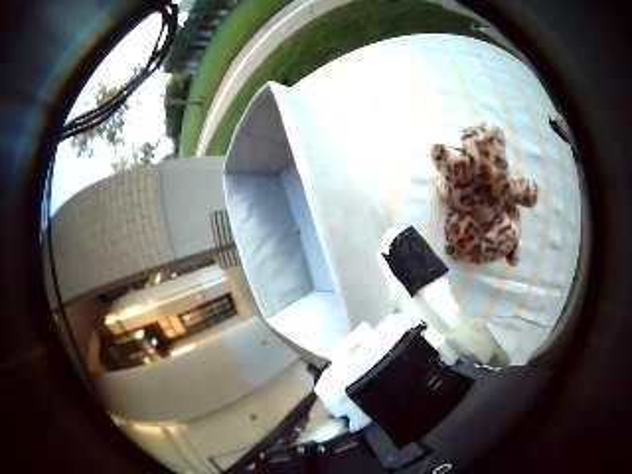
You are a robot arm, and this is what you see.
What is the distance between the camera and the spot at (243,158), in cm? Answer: 26.4 centimetres.
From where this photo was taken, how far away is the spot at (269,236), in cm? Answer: 32.4 centimetres.
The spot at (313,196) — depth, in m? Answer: 0.115 metres.
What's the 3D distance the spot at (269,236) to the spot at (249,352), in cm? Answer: 395.0 centimetres.
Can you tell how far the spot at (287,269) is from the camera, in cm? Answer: 33.4 centimetres.
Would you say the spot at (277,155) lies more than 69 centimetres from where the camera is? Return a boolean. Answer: False
